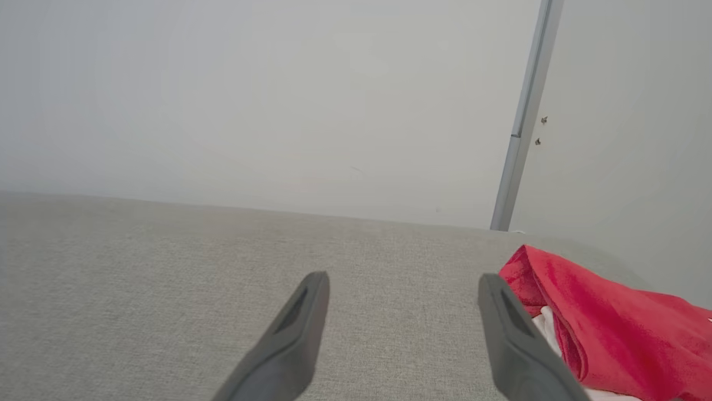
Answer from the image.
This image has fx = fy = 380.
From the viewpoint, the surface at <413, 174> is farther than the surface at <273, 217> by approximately 171 mm.
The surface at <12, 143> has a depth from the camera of 675 mm.
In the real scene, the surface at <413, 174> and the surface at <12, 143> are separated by 669 mm, point to point.
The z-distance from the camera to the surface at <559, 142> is 652 mm.
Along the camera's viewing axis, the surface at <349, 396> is 238 mm out.
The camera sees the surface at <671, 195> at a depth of 659 mm.
